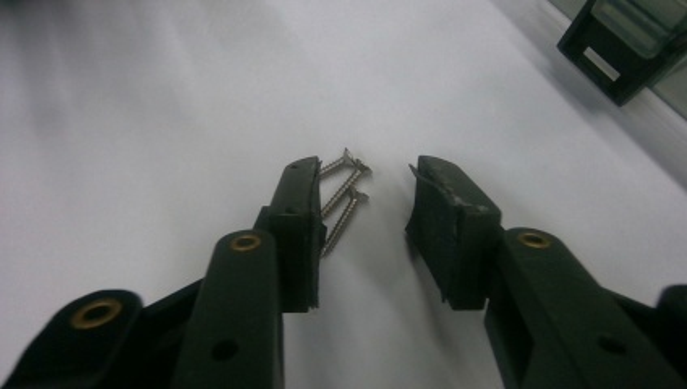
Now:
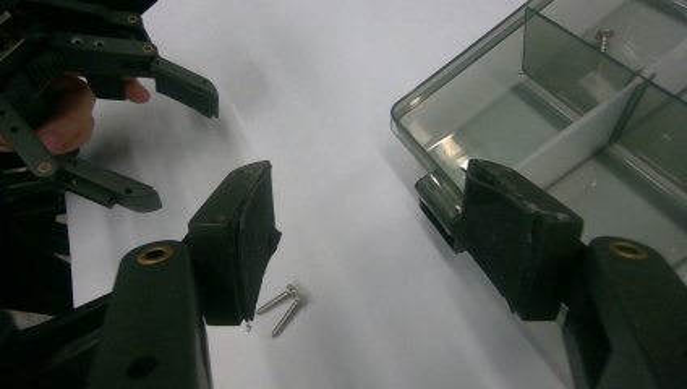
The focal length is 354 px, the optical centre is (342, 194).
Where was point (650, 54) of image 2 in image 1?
out of view
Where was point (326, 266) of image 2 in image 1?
[403, 129]
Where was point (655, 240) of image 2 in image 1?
out of view
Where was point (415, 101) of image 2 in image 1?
out of view
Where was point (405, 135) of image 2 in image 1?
out of view
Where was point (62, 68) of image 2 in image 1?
out of view
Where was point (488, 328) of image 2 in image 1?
[664, 203]
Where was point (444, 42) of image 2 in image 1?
out of view
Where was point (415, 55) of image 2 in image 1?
out of view
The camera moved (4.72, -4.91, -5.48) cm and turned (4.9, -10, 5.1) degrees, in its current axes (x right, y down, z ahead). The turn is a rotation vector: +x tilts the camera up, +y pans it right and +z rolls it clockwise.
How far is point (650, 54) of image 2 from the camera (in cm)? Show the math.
Match in image 1: out of view, so can't triangulate
Depth by eye ≈ 14.5 cm
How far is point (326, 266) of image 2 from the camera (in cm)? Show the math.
Match in image 1: (403, 129)
Lens distortion: small
Without the rotation = (403, 129) rotated by (-4.9, 10, -5.1) degrees = (463, 150)
Disparity in x = 463 - 326 = 137 px
Pixels from centre = 463 - 342 = 121 px
Depth = (focal length · move right - pixels from centre · move ahead) / disparity = (354 · 4.72 - 121 · (-5.48)) / 137 = (1670.88 - (-663.08)) / 137 = 2333.96 / 137 = 17.0 cm
